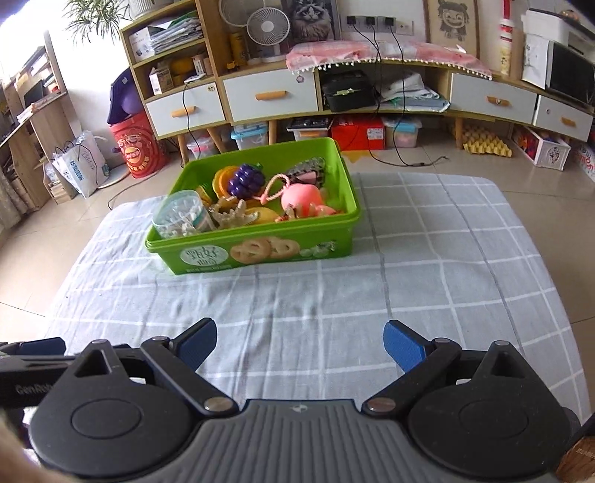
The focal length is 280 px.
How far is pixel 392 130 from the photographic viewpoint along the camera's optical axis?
1.044m

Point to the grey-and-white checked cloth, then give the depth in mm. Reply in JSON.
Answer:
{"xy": [427, 267], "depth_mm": 296}

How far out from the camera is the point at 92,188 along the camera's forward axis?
4.338ft

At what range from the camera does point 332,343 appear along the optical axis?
0.254 m

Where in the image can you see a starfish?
(230,214)

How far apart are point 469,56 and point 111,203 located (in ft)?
6.069

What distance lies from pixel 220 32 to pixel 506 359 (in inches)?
52.71

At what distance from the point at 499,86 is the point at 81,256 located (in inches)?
58.59

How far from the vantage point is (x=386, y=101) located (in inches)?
37.11

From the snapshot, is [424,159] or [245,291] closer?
[245,291]

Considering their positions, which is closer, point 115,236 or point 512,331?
point 512,331

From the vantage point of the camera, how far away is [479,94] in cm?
81.7

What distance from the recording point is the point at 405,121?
101.4 centimetres

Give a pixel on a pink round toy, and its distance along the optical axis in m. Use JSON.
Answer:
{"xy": [299, 196], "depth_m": 0.333}

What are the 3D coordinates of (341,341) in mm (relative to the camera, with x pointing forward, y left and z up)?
(254, -40, -79)

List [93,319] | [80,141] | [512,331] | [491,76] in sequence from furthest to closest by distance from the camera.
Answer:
[80,141] > [491,76] > [93,319] > [512,331]

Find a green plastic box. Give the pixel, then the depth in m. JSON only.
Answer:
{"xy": [252, 252], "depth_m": 0.311}

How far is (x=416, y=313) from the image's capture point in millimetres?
262

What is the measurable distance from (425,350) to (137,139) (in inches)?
60.09

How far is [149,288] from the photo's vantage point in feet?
1.097

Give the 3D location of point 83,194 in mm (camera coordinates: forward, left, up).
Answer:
(1317, 1351, 403)
